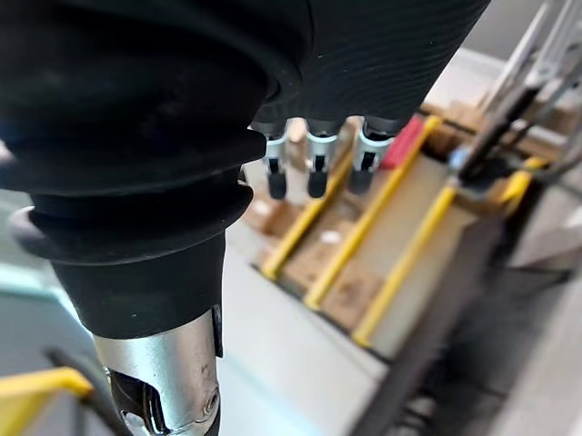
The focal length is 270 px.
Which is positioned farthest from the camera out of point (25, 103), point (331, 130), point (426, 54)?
point (331, 130)

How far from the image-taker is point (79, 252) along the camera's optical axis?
0.047 meters

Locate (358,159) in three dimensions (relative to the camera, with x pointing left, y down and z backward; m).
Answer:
(-0.040, -0.037, -0.145)

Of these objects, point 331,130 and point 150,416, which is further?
point 331,130

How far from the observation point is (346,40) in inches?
2.07

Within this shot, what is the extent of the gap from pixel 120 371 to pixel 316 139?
115 mm

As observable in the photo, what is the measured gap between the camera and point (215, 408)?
0.272 feet

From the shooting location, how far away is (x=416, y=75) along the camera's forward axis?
0.226 feet

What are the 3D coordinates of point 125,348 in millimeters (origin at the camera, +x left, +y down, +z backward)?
(37, 28, -64)

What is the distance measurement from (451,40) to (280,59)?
3.9cm

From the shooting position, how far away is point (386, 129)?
0.116 m

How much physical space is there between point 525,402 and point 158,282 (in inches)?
53.32

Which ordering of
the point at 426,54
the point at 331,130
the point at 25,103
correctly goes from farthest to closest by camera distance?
the point at 331,130 > the point at 426,54 > the point at 25,103

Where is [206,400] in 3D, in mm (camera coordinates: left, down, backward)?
(22, 49, -78)

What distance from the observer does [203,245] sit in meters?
0.062

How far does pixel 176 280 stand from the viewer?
60 mm

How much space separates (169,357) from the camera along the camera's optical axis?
6.7cm

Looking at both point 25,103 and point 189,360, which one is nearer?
point 25,103

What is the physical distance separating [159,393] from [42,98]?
0.229 ft

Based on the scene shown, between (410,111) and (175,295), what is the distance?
0.289 ft

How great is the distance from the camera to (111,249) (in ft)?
0.156
